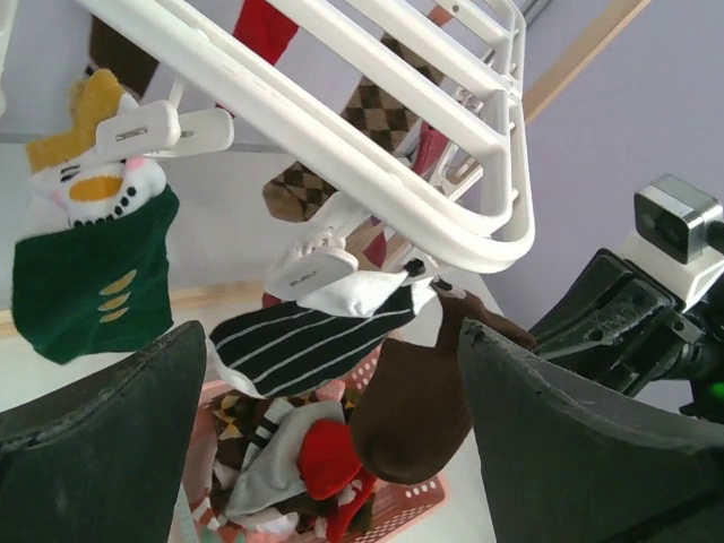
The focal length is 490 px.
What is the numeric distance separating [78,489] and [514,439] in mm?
82

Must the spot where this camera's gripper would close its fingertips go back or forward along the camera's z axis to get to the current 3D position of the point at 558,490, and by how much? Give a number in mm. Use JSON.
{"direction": "back", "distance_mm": 65}

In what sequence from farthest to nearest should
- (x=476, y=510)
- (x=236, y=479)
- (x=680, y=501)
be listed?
1. (x=476, y=510)
2. (x=236, y=479)
3. (x=680, y=501)

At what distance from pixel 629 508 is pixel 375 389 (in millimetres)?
295

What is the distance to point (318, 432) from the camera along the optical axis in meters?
0.512

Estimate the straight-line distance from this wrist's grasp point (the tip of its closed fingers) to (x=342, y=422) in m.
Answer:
0.431

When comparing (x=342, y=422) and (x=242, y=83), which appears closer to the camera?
(x=242, y=83)

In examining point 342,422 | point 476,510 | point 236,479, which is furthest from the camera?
point 476,510

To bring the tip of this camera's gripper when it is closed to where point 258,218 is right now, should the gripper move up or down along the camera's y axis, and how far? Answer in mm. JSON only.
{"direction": "up", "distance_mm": 102}

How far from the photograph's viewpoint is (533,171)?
36.93 inches

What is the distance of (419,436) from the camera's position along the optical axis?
0.348 meters

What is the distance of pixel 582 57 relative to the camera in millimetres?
499

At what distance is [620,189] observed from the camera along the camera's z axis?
2.727 feet

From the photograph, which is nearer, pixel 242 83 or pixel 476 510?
pixel 242 83

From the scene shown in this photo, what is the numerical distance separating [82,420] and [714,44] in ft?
2.996

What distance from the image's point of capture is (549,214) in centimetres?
92.6

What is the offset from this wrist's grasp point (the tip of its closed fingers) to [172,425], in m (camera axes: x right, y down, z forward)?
(-0.036, 0.019, -0.034)

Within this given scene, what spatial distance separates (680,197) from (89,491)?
1.111ft

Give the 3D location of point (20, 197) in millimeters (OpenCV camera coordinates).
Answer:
(-423, -92, 576)

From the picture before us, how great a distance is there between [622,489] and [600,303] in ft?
0.954

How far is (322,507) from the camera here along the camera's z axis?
0.502 metres

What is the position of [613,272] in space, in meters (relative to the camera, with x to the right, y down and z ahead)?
(0.165, 0.000, 0.327)

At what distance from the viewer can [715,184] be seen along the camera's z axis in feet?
2.418

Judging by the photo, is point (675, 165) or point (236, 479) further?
point (675, 165)

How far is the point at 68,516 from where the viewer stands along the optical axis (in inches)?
2.75

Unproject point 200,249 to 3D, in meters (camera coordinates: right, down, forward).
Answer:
(-0.227, -0.031, 0.672)
